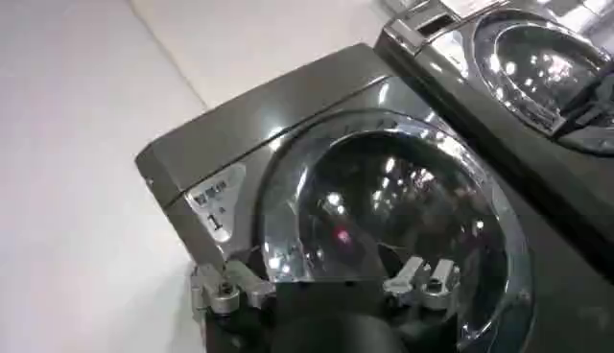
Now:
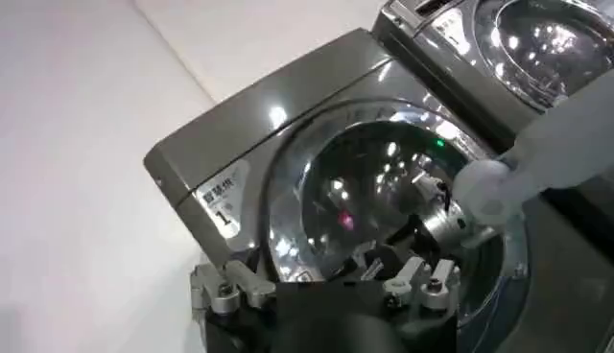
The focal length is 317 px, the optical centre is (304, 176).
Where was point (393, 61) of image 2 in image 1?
[395, 77]
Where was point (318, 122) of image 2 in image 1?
[317, 130]
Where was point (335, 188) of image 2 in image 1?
[331, 202]
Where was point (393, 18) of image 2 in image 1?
[395, 37]
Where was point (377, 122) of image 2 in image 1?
[377, 133]
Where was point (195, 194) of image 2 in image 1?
[187, 195]
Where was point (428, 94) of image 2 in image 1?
[429, 109]
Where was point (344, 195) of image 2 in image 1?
[340, 209]
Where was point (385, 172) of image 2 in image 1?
[383, 187]
